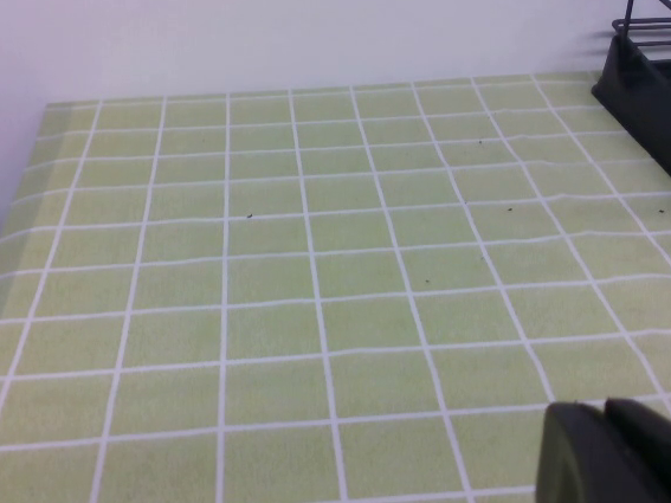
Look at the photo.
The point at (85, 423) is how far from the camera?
30.4 cm
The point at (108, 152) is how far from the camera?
49.5 cm
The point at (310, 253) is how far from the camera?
40.1 cm
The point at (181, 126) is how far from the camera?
52.4 cm
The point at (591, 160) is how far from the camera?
48.1 cm
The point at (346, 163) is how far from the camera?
47.9 cm
